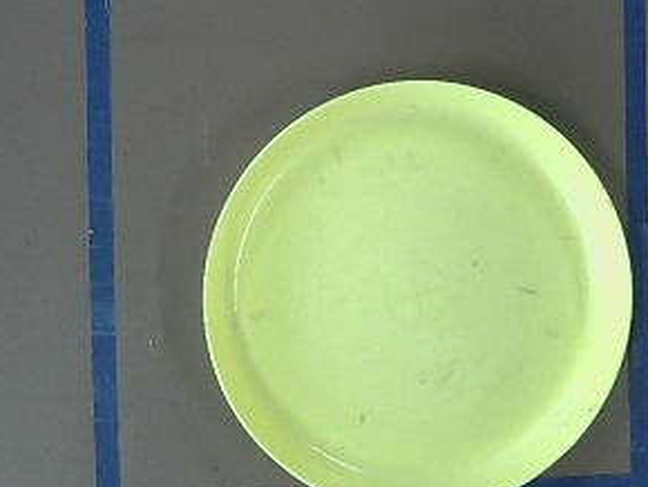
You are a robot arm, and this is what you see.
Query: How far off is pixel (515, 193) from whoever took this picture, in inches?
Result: 17.8 in
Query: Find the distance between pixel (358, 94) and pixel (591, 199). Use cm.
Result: 11.2 cm
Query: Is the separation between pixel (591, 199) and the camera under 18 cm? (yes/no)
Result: No
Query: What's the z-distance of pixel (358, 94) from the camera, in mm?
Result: 436 mm
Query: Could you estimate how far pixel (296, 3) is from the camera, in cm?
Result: 44.6 cm
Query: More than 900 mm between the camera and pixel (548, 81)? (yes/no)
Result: No
